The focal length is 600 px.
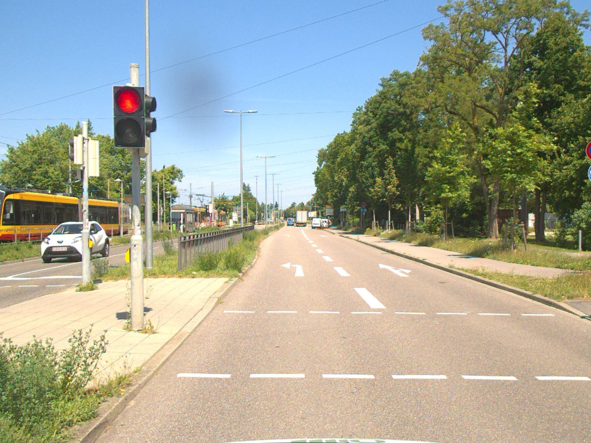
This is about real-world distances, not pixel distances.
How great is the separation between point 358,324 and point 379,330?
46 cm

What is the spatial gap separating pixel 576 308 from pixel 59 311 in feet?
27.8

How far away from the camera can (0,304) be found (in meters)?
11.5

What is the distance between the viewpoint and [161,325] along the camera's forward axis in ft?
26.5

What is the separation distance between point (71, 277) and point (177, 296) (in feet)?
23.3

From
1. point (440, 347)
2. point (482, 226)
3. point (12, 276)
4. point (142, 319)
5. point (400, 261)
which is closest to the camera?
point (440, 347)

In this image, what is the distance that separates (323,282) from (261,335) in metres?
6.76

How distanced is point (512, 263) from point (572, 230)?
1310 centimetres

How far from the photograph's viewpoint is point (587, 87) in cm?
3702

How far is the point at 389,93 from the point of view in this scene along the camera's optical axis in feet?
194

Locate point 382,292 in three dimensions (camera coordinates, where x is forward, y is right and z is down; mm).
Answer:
(12457, 1815, 1420)

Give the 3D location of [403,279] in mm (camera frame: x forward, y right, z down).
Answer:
(15295, 2789, 1426)

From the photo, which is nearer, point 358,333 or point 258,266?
point 358,333

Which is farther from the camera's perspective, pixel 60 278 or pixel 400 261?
pixel 400 261

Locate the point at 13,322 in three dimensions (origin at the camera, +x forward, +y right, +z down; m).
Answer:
(8.41, -3.94, 1.34)

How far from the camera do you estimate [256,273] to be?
16834mm

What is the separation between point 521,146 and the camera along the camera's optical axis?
21.3 m

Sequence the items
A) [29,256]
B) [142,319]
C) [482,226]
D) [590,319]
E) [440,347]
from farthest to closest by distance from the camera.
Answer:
[482,226]
[29,256]
[590,319]
[142,319]
[440,347]

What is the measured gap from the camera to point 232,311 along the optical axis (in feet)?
32.4

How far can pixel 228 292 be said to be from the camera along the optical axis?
12.0 metres

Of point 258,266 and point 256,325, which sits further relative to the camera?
point 258,266

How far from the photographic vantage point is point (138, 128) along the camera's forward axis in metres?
7.51

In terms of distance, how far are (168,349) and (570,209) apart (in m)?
30.3
